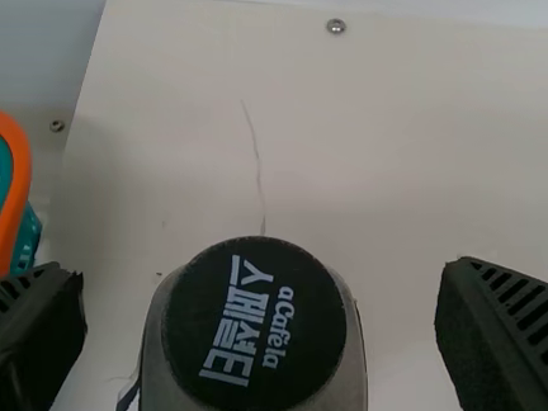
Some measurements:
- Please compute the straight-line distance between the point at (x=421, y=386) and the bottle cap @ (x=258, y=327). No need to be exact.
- 19 cm
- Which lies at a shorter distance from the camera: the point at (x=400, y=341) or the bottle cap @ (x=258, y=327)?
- the bottle cap @ (x=258, y=327)
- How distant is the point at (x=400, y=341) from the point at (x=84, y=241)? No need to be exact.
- 19 cm
